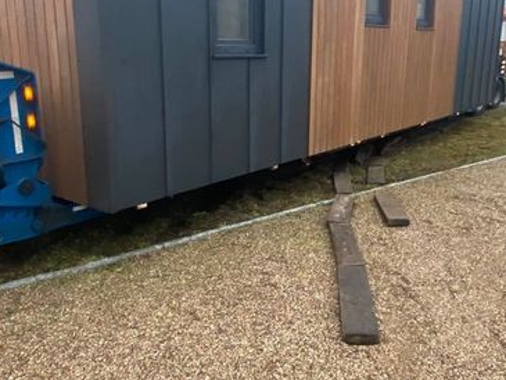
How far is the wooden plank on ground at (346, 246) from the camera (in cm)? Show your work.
Edges: (340, 222), (350, 264)
Actual span ~ 35.0 cm
Span in pixels = sqrt((350 - 340)**2 + (264 - 222)**2) = 43 px
Focal length ~ 560 px
Depth = focal length * actual span / span in pixels = 560 * 35.0 / 43 = 455.8 cm
